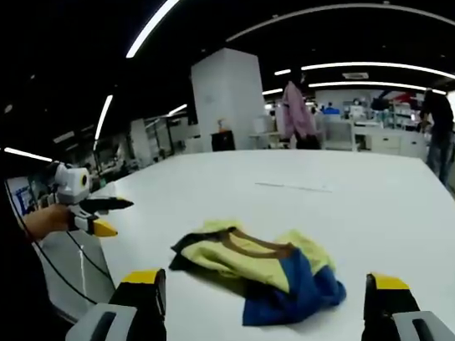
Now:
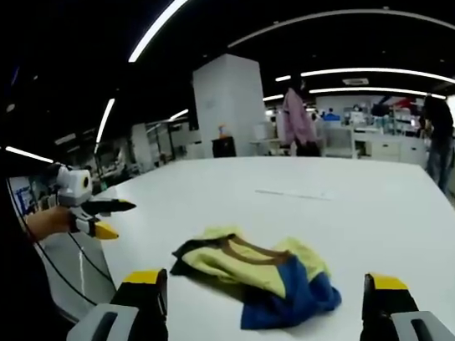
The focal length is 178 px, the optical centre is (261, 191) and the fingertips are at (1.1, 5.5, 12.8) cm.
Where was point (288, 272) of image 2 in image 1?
[292, 266]
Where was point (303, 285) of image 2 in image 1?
[307, 279]
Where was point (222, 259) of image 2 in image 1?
[222, 253]
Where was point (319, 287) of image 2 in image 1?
[323, 280]
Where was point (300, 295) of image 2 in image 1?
[304, 289]
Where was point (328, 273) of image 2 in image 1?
[332, 267]
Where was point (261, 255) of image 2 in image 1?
[262, 248]
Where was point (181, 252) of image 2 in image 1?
[180, 247]
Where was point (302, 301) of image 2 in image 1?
[306, 295]
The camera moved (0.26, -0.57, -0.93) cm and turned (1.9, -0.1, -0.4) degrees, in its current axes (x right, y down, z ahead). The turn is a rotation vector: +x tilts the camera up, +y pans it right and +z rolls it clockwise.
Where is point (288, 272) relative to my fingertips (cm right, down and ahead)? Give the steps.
Same point in image 1: (292, 266)
Lens distortion: small
With the camera's turn undone = (292, 266) rotated by (-1.9, 0.1, 0.4) degrees = (292, 273)
Shift in x = 292 - 288 = 4 px, too small to triangulate
Estimated depth ≈ 23.9 cm
Right of the camera ≈ 4.1 cm
Down from the camera ≈ 11.9 cm
From the fingertips = (right, down, depth) - fingertips = (4.1, 11.9, 23.9) - (1.1, 5.5, 12.8) = (3.0, 6.4, 11.1) cm
Would the fingertips close on that exact spot? no
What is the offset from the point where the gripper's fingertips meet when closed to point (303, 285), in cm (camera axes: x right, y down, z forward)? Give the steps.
Same point in image 1: (307, 279)
Lens distortion: too large to triangulate
Estimated depth ≈ 20.4 cm
Right of the camera ≈ 5.6 cm
Down from the camera ≈ 12.3 cm
From the fingertips = (right, down, depth) - fingertips = (5.6, 12.3, 20.4) - (1.1, 5.5, 12.8) = (4.5, 6.8, 7.6) cm
Would the fingertips close on that exact spot? no
